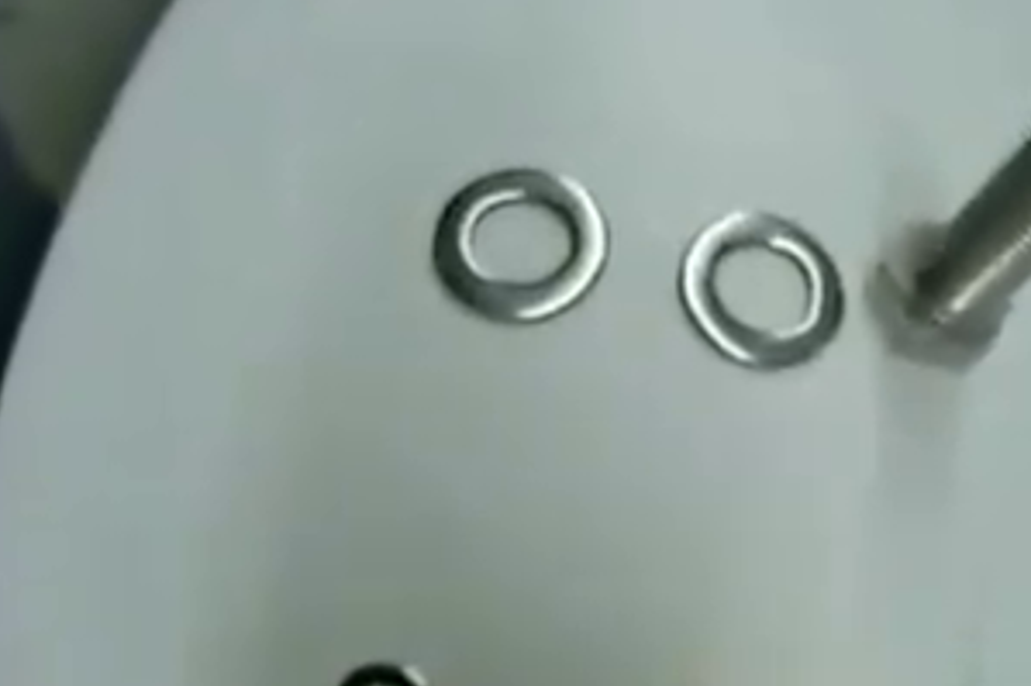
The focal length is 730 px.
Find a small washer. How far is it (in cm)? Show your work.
Position in the image: (512, 301)
Endpoints: (436, 246), (605, 246)
Span in pixels = 605 - 436 = 169 px
Actual span ~ 3.5 cm
Distance from the camera = focal length * actual span / span in pixels = 730 * 3.5 / 169 = 15.1 cm
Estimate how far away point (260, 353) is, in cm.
14.2
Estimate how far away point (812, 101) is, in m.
0.157
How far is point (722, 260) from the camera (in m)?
0.144
